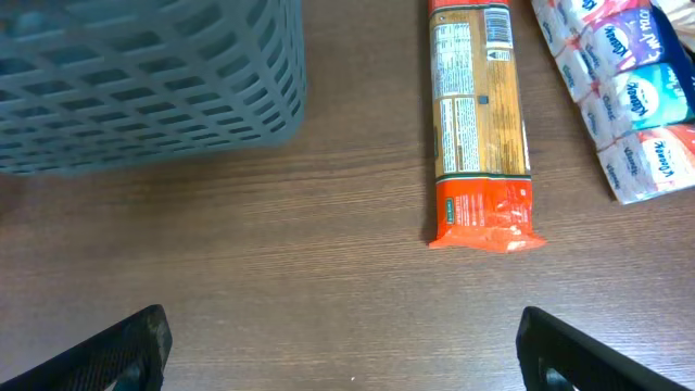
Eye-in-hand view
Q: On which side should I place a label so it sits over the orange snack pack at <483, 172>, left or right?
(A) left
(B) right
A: (B) right
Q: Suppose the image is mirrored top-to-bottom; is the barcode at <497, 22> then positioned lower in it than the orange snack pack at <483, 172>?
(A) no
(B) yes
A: (B) yes
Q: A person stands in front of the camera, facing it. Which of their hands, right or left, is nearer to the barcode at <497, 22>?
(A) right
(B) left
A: (B) left
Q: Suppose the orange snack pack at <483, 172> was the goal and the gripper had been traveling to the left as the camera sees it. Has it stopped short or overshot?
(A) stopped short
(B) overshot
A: (B) overshot
